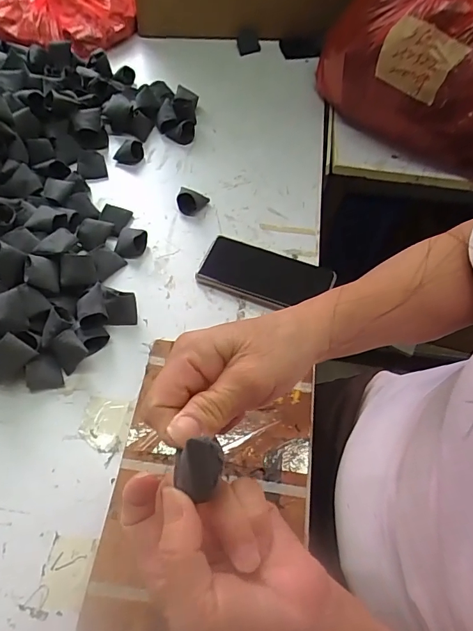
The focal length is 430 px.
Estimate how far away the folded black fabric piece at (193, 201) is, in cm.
58.0
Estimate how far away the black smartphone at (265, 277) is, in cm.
53.7
